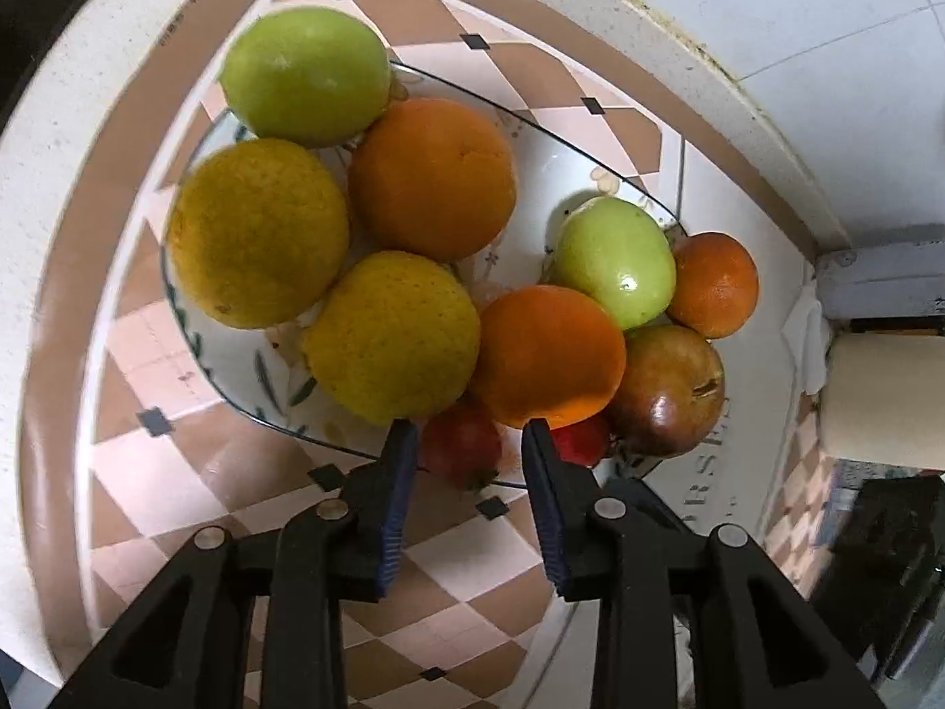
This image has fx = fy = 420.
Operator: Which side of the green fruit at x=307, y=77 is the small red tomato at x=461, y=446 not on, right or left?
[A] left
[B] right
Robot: A
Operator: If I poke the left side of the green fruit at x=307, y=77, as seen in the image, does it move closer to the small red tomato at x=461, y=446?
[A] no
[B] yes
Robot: B
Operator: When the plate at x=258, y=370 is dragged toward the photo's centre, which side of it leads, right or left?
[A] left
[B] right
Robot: B
